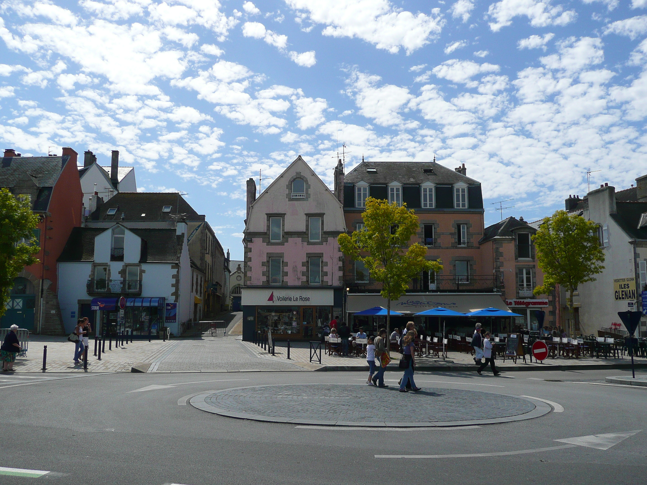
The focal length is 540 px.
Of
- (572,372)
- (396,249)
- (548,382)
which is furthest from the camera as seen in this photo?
(396,249)

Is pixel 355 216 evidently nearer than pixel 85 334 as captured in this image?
No

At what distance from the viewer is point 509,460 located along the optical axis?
667 centimetres

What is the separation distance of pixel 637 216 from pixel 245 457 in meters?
37.5

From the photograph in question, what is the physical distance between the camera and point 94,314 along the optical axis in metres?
37.8

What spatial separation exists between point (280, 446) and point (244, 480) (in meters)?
1.66

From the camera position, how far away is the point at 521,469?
625cm

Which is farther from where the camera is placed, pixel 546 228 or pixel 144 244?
pixel 144 244

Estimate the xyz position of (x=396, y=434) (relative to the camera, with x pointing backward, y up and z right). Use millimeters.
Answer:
(-8212, -2942, 1123)

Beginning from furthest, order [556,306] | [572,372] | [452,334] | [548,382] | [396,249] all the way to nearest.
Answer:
[556,306], [452,334], [396,249], [572,372], [548,382]

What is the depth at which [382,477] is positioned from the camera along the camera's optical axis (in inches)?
232

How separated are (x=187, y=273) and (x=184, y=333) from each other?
476 cm

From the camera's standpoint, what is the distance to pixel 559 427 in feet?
28.7

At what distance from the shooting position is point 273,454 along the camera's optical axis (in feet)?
22.5

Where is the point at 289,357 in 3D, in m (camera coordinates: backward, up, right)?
(-22.77, -4.89, -1.43)

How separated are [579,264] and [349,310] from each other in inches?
519

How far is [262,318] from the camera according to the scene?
34276 millimetres

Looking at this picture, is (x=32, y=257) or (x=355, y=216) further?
(x=355, y=216)

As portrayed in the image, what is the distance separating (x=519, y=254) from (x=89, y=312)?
29848 millimetres

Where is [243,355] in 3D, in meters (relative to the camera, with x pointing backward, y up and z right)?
(-23.66, -4.96, -3.50)

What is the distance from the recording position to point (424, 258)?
32.4 meters

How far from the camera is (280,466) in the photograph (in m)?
6.28

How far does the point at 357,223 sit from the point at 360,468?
30.2 metres
